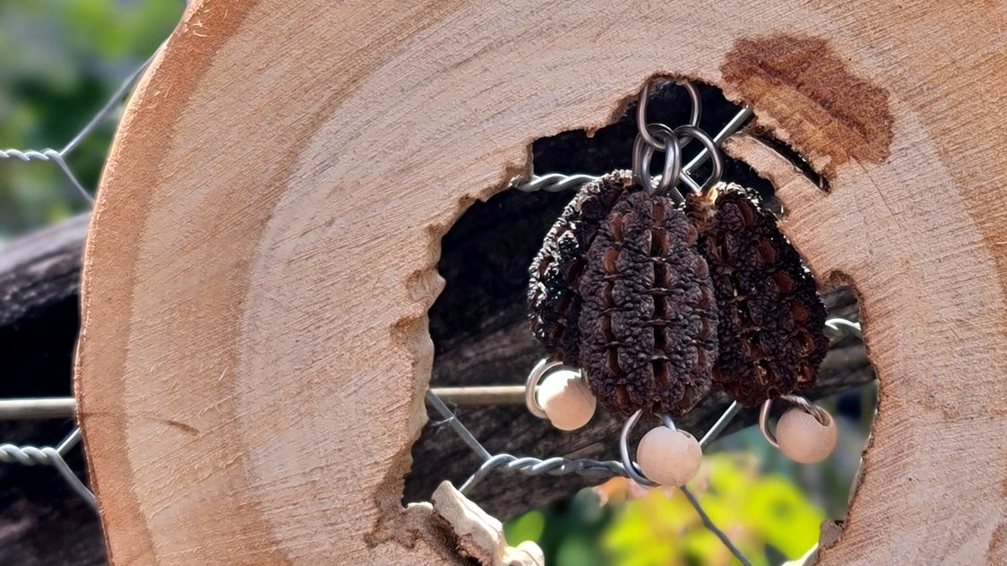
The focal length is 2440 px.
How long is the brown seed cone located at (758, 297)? 32 mm.
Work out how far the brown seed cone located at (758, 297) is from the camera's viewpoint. 357 mm.
